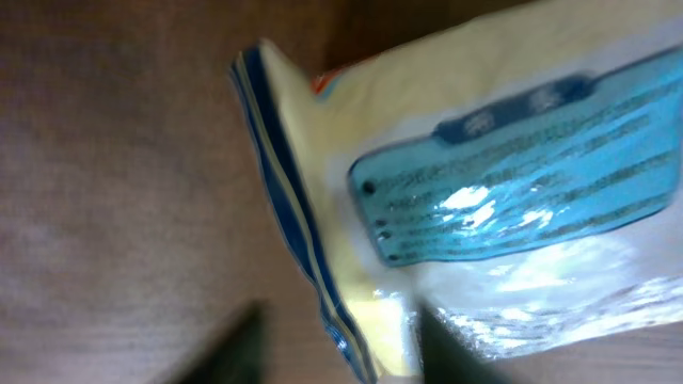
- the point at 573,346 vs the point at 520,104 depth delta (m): 0.09
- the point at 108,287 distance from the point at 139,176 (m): 0.05
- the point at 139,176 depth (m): 0.10
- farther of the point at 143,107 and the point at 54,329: point at 54,329
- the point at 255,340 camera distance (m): 0.07
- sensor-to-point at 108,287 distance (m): 0.13
